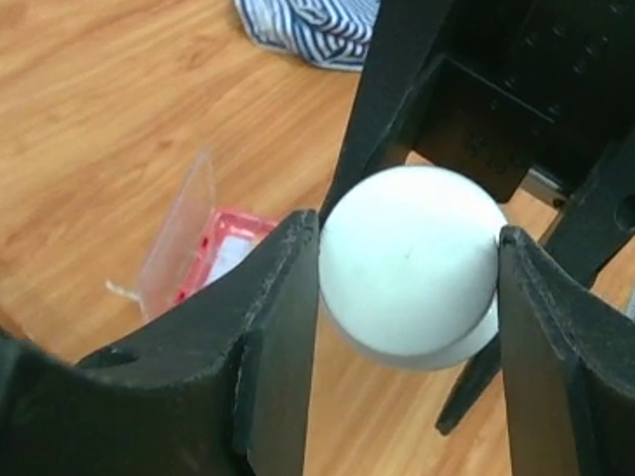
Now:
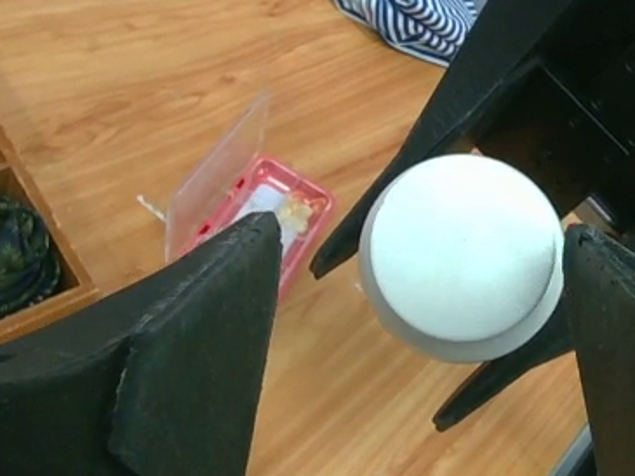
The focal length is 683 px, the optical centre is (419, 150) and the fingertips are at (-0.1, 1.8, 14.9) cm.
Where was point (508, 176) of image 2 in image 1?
[438, 179]
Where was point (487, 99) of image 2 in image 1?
[403, 108]
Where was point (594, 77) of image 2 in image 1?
[501, 57]
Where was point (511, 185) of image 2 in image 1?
[441, 188]
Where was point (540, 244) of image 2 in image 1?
[481, 239]
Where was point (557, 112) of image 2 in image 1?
[478, 98]
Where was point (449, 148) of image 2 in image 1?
[383, 162]
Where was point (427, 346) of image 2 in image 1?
[399, 364]
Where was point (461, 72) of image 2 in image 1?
[372, 88]
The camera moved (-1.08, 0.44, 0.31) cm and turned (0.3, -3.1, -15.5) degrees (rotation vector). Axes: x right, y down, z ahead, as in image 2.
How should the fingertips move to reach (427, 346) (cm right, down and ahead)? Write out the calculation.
In image 1: (399, 364)
Lens distortion: small
With the camera's turn undone = (399, 364) rotated by (-0.3, 3.1, 15.5) degrees = (379, 359)
Shift in x = 379 − 427 = -48 px
Pixels from centre = 379 − 419 = -40 px
Depth = (focal length × move right − pixels from centre × move ahead) / shift = (683 × (-1.08) − (-40) × 0.31) / (-48) = (-737.64 − (-12.4)) / (-48) = -725.24 / (-48) = 15.1 cm
Right of the camera = (x − centre x) × depth / focal length = (427 − 419) × 15.1 / 683 = 0.2 cm
Down from the camera = (y − centre y) × depth / focal length = (346 − 150) × 15.1 / 683 = 4.3 cm
Offset = (right, down, depth) − fingertips = (0.2, 4.3, 15.1) − (-0.1, 1.8, 14.9) = (0.3, 2.5, 0.2) cm
Between the fingers? maybe
